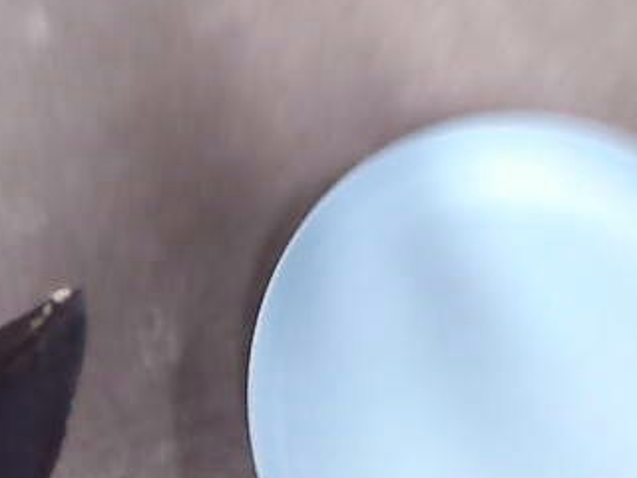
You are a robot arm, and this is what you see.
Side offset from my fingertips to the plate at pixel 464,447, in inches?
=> 1.4 inches right
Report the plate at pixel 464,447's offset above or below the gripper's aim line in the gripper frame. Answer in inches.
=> 5.9 inches down
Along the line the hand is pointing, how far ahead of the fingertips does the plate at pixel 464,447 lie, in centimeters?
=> 15.4 centimeters
